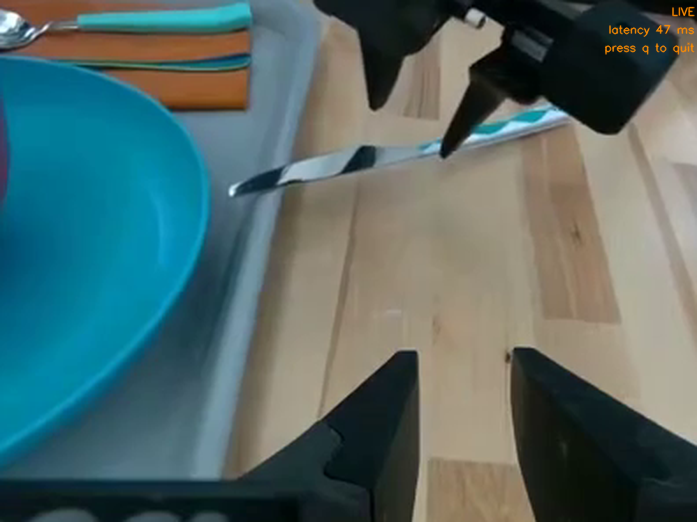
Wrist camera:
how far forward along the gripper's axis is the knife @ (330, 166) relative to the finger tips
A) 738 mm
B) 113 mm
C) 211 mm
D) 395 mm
C)
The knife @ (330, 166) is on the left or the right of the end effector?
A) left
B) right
A)
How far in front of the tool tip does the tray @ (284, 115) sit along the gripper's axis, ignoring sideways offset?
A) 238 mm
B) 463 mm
A)
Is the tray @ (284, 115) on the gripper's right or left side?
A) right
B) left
B)
